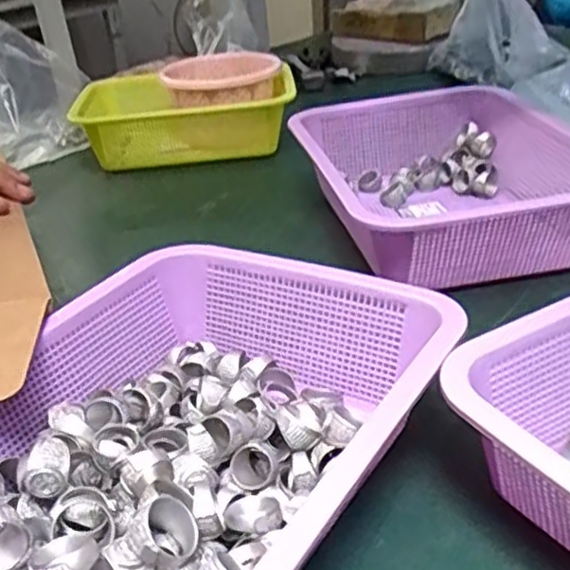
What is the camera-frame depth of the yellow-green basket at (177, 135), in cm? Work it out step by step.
Edge pixels: (67, 119), (295, 98)
Real span parallel to the image plane ~ 29.2 cm
Span in the image = sqrt((295 - 67)**2 + (119 - 98)**2) = 229 px
Focal length ~ 720 px
Depth = focal length * real span / span in the image = 720 * 29.2 / 229 = 91.8 cm
